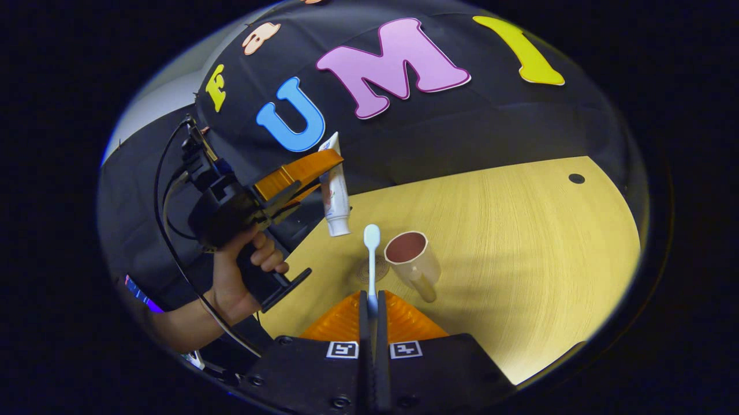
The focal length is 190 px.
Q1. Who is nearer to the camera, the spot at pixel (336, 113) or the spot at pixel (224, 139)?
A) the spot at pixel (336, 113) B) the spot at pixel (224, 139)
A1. A

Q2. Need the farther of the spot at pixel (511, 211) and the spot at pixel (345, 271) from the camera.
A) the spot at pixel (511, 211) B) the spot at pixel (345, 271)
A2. B

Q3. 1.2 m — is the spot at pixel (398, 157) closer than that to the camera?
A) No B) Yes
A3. B

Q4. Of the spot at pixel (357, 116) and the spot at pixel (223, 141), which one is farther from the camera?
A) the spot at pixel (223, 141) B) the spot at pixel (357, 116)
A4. A

